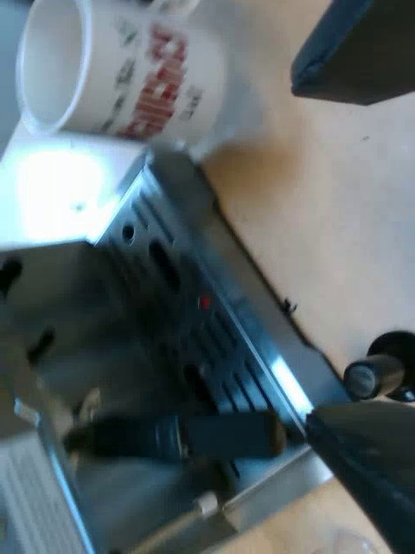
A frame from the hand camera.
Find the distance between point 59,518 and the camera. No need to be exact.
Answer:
238 mm
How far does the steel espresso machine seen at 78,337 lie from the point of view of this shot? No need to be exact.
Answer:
455 mm
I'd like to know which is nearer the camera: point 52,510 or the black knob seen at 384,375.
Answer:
Point 52,510
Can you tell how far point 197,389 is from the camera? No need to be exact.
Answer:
441 mm
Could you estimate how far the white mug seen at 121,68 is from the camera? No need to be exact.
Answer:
291 mm
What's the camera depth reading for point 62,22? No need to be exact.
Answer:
322 mm
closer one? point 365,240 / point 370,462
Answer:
Point 370,462
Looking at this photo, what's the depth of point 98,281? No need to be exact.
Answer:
512 mm
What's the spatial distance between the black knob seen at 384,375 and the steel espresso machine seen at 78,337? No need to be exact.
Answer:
260 mm
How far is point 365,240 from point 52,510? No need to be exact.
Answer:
276 mm
